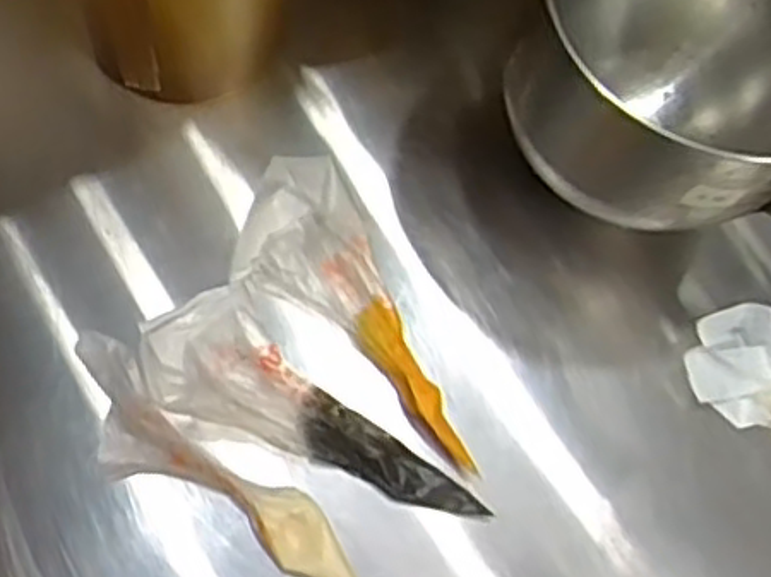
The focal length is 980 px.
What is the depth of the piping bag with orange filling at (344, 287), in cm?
70.1
